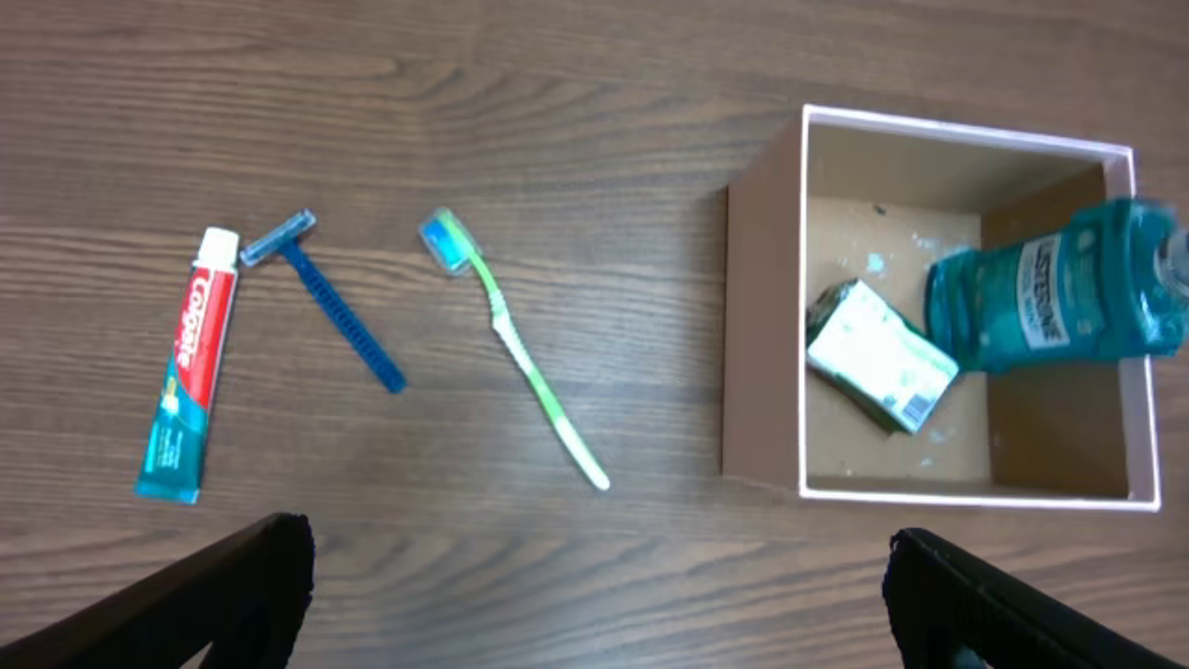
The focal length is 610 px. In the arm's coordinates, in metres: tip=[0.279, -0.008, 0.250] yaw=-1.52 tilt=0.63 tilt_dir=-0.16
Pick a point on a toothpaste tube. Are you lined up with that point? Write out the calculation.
Toothpaste tube: at (171, 471)
Where the gripper would land, going straight down: (524, 461)
Error right in the image ≈ -0.183 m
Error up in the image ≈ -0.006 m
Image right, in the arm's axes = (cos(yaw), sin(yaw)) = (cos(-1.52), sin(-1.52)) = (0.051, -0.999)
Image up, in the arm's axes = (-sin(yaw), cos(yaw)) = (0.999, 0.051)
Move = error right × image right + error up × image up = -0.183 × (0.051, -0.999) + (-0.006) × (0.999, 0.051) = (-0.015, 0.183) m
Target = tip + move = (0.279, -0.008) + (-0.015, 0.183) = (0.264, 0.175) m
Distance to move = √((-0.015)² + 0.183²) = 0.184 m
Lined up (within 0.02 m)? 0.184 ≥ 0.02, so no
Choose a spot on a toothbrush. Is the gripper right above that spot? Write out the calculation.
Toothbrush: at (448, 240)
Where the gripper would land, going straight down: (524, 461)
Error right in the image ≈ -0.048 m
Error up in the image ≈ 0.126 m
Image right, in the arm's axes = (cos(yaw), sin(yaw)) = (cos(-1.52), sin(-1.52)) = (0.051, -0.999)
Image up, in the arm's axes = (-sin(yaw), cos(yaw)) = (0.999, 0.051)
Move = error right × image right + error up × image up = -0.048 × (0.051, -0.999) + 0.126 × (0.999, 0.051) = (0.123, 0.054) m
Target = tip + move = (0.279, -0.008) + (0.123, 0.054) = (0.402, 0.046) m
Distance to move = √(0.123² + 0.054²) = 0.134 m
Lined up (within 0.02 m)? 0.134 ≥ 0.02, so no
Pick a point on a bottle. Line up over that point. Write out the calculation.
Bottle: at (1074, 296)
Where the gripper would land, going straight down: (524, 461)
Error right in the image ≈ 0.261 m
Error up in the image ≈ 0.087 m
Image right, in the arm's axes = (cos(yaw), sin(yaw)) = (cos(-1.52), sin(-1.52)) = (0.051, -0.999)
Image up, in the arm's axes = (-sin(yaw), cos(yaw)) = (0.999, 0.051)
Move = error right × image right + error up × image up = 0.261 × (0.051, -0.999) + 0.087 × (0.999, 0.051) = (0.100, -0.256) m
Target = tip + move = (0.279, -0.008) + (0.100, -0.256) = (0.379, -0.264) m
Distance to move = √(0.100² + (-0.256)²) = 0.275 m
Lined up before moving (within 0.02 m)? 0.275 ≥ 0.02, so no
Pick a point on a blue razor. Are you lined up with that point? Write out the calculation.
Blue razor: at (279, 240)
Where the gripper would land, going straight down: (524, 461)
Error right in the image ≈ -0.139 m
Error up in the image ≈ 0.119 m
Image right, in the arm's axes = (cos(yaw), sin(yaw)) = (cos(-1.52), sin(-1.52)) = (0.051, -0.999)
Image up, in the arm's axes = (-sin(yaw), cos(yaw)) = (0.999, 0.051)
Move = error right × image right + error up × image up = -0.139 × (0.051, -0.999) + 0.119 × (0.999, 0.051) = (0.112, 0.145) m
Target = tip + move = (0.279, -0.008) + (0.112, 0.145) = (0.391, 0.137) m
Distance to move = √(0.112² + 0.145²) = 0.183 m
Lined up (within 0.02 m)? 0.183 ≥ 0.02, so no
